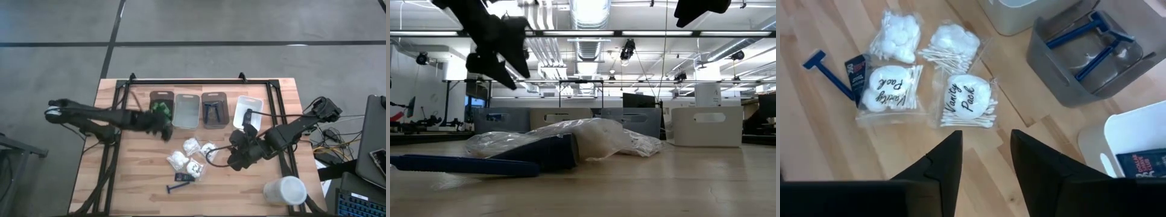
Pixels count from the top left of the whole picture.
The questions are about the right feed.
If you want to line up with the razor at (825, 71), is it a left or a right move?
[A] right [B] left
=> B
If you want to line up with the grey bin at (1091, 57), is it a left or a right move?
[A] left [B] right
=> B
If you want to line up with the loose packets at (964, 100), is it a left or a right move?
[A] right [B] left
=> B
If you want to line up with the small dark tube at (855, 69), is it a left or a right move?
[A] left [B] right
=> A
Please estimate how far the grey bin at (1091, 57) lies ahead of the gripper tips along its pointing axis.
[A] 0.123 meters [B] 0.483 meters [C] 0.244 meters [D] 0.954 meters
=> C
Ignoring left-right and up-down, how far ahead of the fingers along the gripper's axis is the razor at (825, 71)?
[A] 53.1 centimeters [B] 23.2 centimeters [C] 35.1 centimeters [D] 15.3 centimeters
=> B
